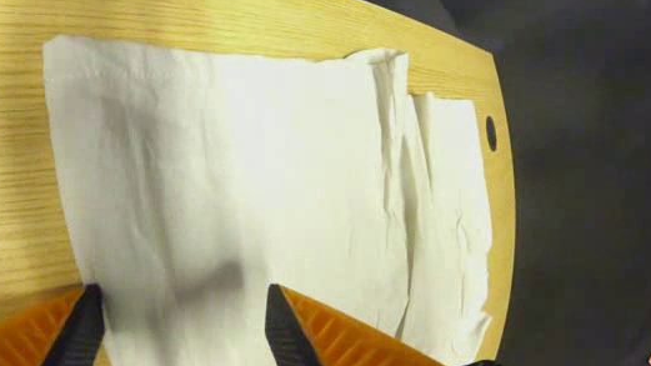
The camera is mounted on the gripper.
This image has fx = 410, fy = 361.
1. The spot at column 447, row 4 further away than the spot at column 36, row 197? Write 1 for yes and 0 for no.
1
2. Guess how far the spot at column 361, row 290 is from the lens.
Somewhere near 255 mm.
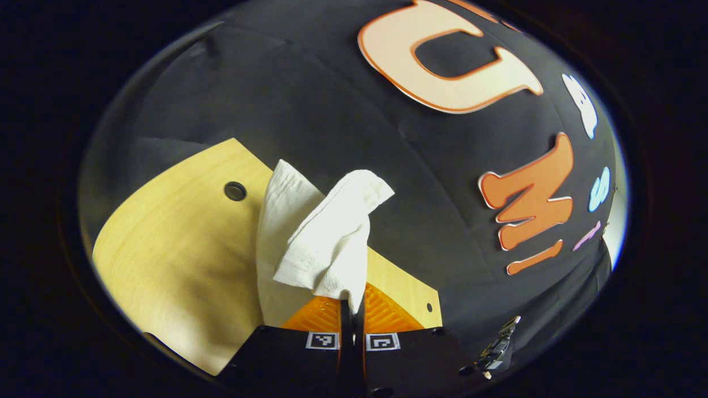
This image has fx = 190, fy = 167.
3. The spot at column 239, row 254 further away than the spot at column 394, row 97? Write 1 for yes and 0 for no.
1
4. Guess how far the spot at column 207, row 208 is from the lens.
Somewhere near 291 mm.
